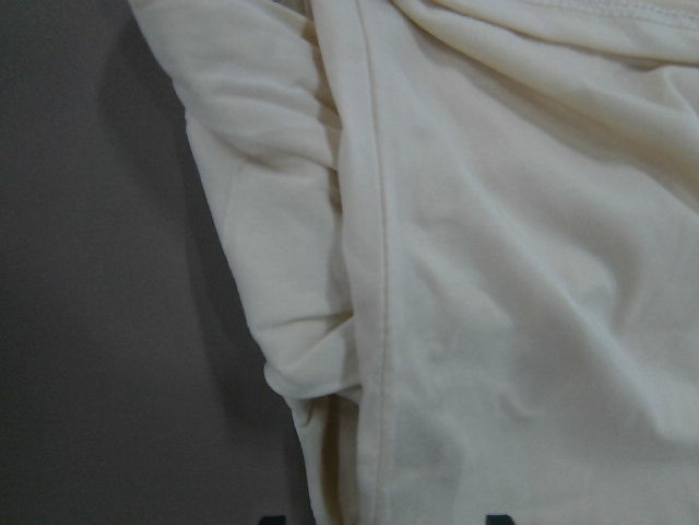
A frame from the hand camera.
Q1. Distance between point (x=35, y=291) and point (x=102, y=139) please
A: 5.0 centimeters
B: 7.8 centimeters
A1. A: 5.0 centimeters

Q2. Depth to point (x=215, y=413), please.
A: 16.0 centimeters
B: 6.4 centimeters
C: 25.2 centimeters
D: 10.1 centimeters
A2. A: 16.0 centimeters

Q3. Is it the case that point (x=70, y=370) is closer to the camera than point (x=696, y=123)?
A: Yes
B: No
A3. A: Yes

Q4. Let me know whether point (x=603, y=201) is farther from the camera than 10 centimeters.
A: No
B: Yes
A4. B: Yes

